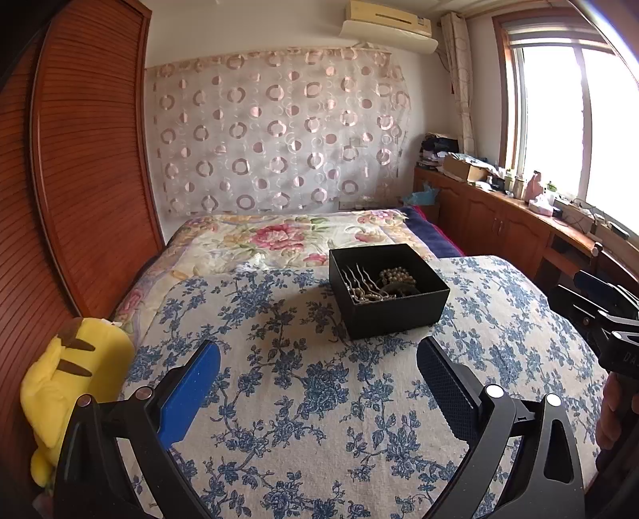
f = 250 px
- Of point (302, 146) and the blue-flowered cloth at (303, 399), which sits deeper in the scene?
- Point (302, 146)
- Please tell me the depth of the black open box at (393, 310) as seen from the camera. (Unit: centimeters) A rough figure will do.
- 27 cm
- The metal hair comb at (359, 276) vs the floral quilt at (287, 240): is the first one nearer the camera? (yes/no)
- Yes
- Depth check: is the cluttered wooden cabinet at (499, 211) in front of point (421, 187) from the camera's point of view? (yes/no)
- Yes
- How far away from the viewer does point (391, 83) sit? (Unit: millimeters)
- 1643 mm
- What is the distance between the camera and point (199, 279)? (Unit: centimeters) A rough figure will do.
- 40 cm
